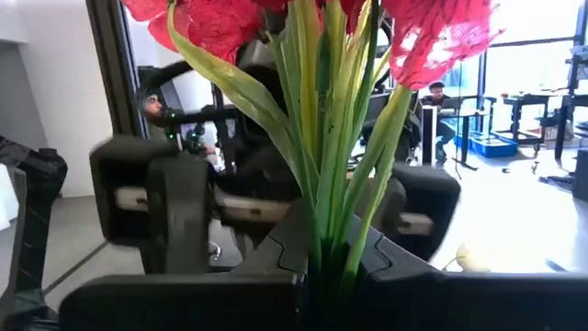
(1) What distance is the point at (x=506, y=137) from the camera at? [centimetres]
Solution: The camera is 397.1 centimetres from the point at (x=506, y=137).
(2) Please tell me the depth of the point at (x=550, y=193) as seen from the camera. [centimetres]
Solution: It's 301.0 centimetres away.
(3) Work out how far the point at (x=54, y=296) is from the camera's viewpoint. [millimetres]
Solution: Depth: 2181 millimetres.
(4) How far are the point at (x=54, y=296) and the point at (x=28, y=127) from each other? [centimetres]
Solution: My estimate is 253.4 centimetres.
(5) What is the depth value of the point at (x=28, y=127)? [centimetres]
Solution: 364.0 centimetres, roughly.
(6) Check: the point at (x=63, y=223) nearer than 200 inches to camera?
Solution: yes
